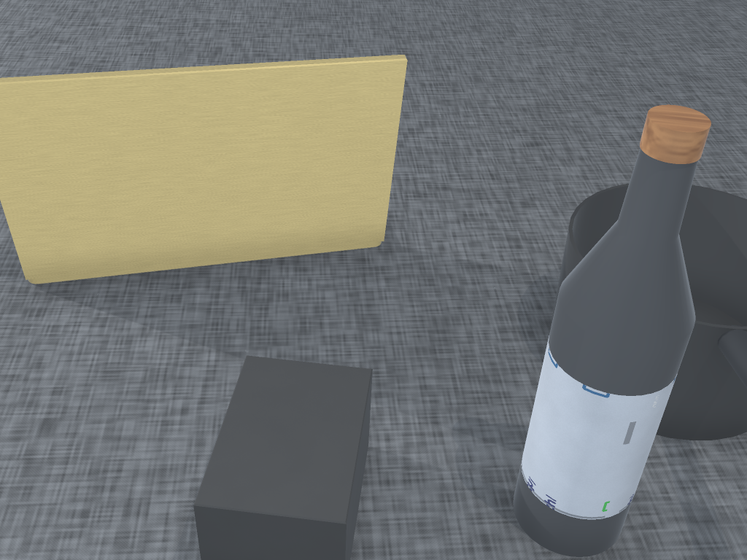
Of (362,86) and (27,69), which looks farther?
(27,69)

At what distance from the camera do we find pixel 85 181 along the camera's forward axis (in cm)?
69.4

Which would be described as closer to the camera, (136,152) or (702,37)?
(136,152)

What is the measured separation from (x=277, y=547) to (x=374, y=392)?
0.20 m

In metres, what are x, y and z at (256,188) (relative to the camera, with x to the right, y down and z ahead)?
(-0.104, -0.081, 0.743)

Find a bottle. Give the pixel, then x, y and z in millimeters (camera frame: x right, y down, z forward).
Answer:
(613, 353), at (130, 40, 451)

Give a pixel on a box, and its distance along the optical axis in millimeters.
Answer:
(287, 464), 509 millimeters

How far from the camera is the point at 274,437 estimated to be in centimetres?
52.6

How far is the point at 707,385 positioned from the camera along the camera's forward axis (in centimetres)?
60.8

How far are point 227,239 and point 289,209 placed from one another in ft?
0.21

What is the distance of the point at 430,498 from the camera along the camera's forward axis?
590mm

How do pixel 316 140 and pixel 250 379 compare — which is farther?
pixel 316 140

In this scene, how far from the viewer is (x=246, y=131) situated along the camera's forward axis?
695 millimetres

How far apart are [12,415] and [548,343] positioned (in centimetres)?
40.9

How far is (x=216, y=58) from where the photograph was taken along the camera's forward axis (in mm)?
1200

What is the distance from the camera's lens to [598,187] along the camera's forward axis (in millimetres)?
950

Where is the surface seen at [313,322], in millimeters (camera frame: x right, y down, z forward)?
(-53, 38, 739)

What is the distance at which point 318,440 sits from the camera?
0.53 metres

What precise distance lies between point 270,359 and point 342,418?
7.5cm
